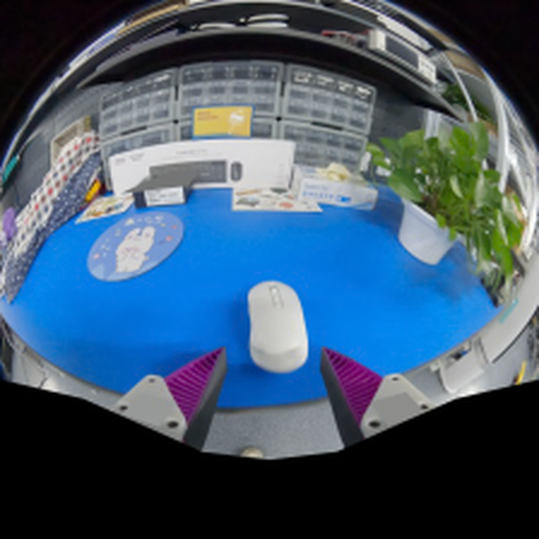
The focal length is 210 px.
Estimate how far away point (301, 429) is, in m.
0.731
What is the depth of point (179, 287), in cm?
27.3
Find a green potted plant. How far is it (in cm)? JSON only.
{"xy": [443, 205], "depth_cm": 29.0}
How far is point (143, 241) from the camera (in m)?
0.336
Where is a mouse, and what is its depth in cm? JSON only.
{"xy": [280, 342], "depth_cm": 19.1}
